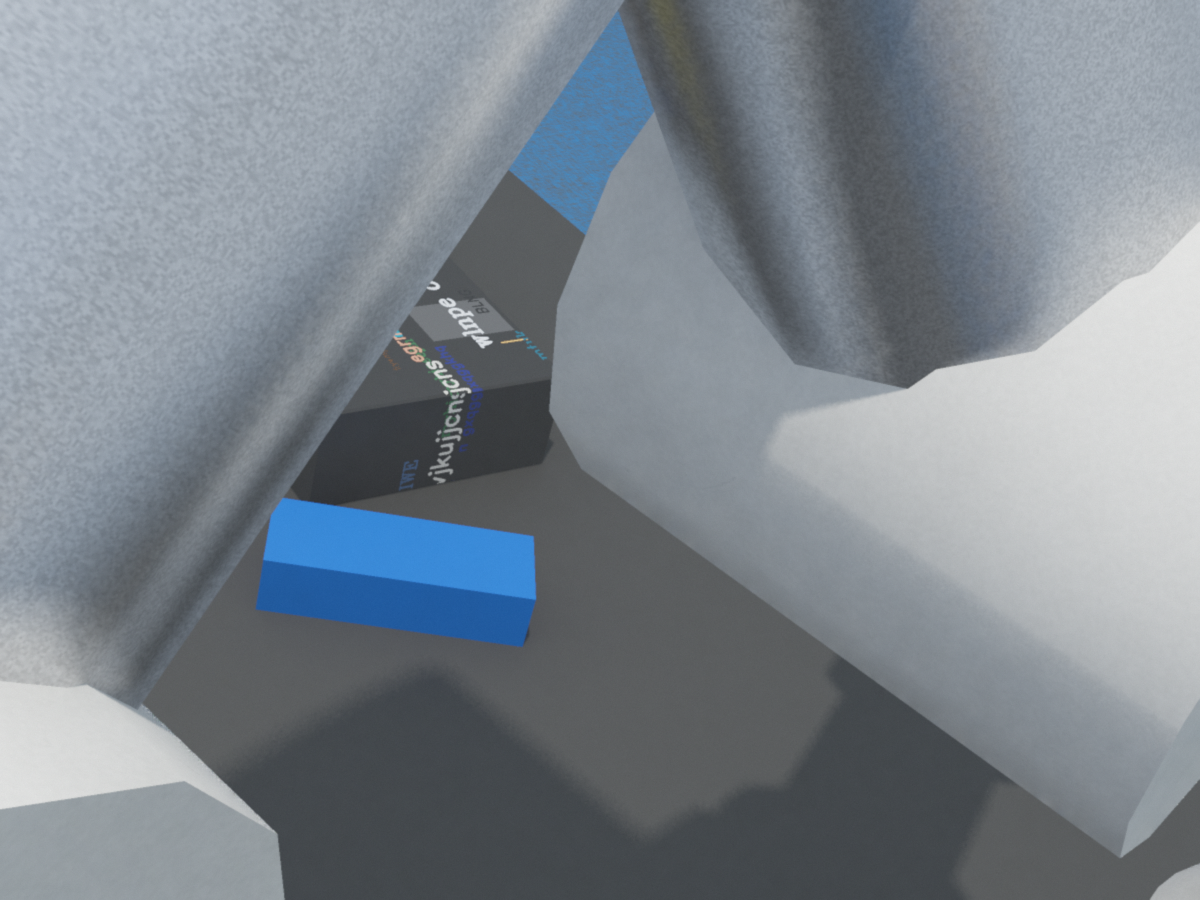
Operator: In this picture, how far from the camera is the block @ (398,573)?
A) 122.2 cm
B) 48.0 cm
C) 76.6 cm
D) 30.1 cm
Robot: B) 48.0 cm
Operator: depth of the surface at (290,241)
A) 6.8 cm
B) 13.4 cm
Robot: B) 13.4 cm
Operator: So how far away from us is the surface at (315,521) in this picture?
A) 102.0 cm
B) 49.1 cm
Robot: B) 49.1 cm
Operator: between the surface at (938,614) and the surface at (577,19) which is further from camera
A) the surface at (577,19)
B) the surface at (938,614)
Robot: B) the surface at (938,614)
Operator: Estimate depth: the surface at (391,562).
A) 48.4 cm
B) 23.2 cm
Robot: A) 48.4 cm
